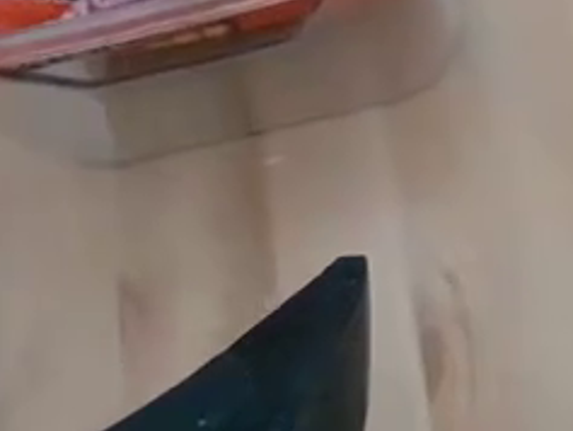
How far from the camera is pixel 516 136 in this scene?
245mm

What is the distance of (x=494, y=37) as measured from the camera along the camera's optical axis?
0.254 metres

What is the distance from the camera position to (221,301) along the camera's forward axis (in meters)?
0.255

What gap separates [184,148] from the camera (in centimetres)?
27.0

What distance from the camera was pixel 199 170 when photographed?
0.267 m

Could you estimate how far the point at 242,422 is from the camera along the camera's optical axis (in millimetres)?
64

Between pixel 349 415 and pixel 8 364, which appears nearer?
pixel 349 415

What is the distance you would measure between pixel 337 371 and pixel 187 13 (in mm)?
112

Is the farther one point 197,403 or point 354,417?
point 354,417

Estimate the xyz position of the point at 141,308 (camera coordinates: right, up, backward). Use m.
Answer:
(-0.044, -0.029, -0.260)

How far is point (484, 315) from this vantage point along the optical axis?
0.773 feet

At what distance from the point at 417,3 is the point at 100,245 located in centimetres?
13.3

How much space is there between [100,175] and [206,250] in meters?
0.046

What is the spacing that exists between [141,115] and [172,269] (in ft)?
0.182

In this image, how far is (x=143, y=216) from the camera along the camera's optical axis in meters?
0.267

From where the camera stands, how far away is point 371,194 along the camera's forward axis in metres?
0.252

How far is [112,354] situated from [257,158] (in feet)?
0.249

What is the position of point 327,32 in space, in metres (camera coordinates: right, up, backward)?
(0.015, 0.063, -0.268)

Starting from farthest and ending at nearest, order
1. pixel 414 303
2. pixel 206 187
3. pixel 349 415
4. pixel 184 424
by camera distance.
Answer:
pixel 206 187
pixel 414 303
pixel 349 415
pixel 184 424

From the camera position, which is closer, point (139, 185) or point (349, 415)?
point (349, 415)

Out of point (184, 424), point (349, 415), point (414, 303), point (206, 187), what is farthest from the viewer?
point (206, 187)

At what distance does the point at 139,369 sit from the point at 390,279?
8.2 centimetres

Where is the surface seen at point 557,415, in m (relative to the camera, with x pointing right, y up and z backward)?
(0.079, -0.059, -0.225)
